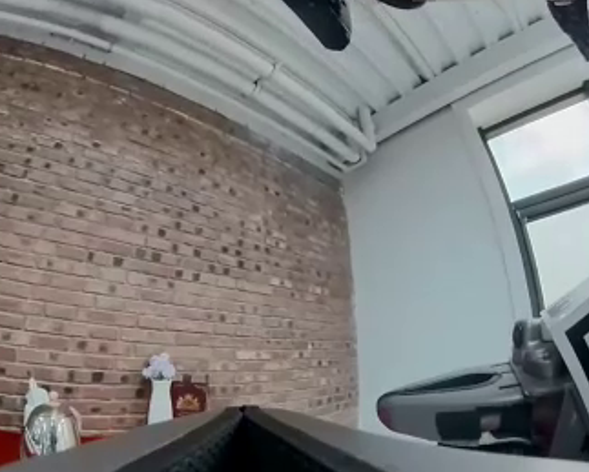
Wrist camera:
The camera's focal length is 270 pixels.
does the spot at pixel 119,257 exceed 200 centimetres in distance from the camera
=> no
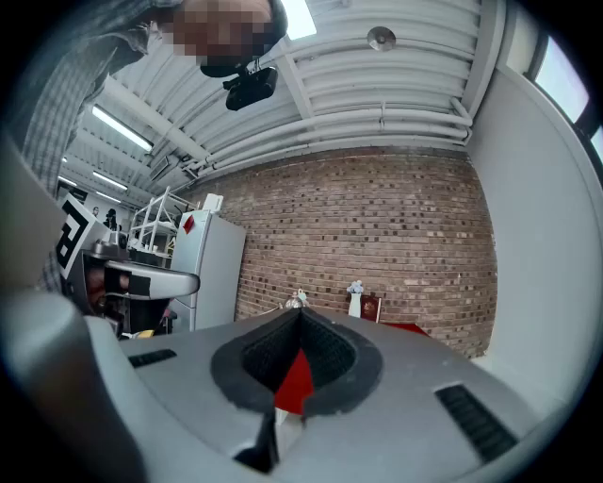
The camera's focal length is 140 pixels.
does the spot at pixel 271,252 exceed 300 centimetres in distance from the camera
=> no
